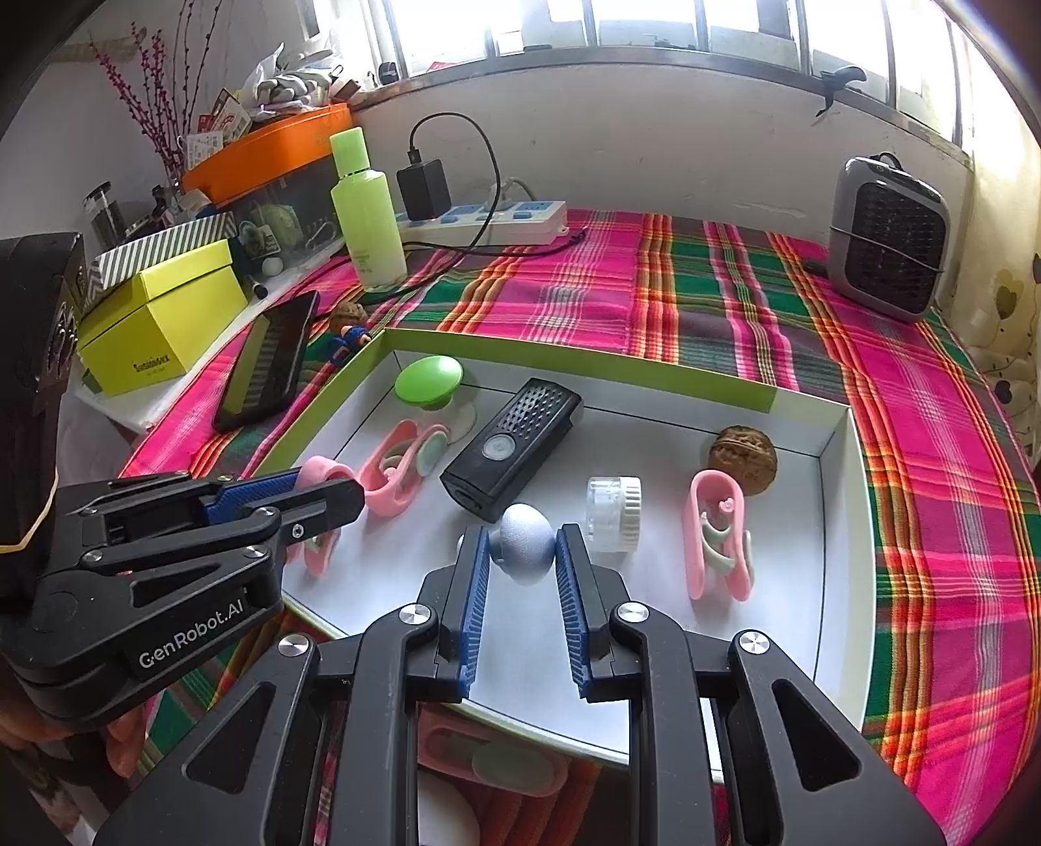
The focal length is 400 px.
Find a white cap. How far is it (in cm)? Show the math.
Location: (615, 515)
Edge pixels: (610, 553), (614, 477)
Apparent span = √((614 − 610)² + (553 − 477)²) = 76 px
Physical span ≈ 2.7 cm
Distance from the camera = focal length × physical span / apparent span = 400 × 2.7 / 76 = 14.2 cm
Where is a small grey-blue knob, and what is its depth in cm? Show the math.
Location: (524, 544)
Edge pixels: (504, 572), (544, 516)
Apparent span = √((544 − 504)² + (572 − 516)²) = 69 px
Physical span ≈ 2.1 cm
Distance from the camera = focal length × physical span / apparent span = 400 × 2.1 / 69 = 12.2 cm
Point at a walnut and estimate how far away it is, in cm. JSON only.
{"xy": [742, 459], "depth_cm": 13.9}
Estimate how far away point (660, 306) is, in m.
0.250
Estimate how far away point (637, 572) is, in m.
0.138
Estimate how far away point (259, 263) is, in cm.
46.8
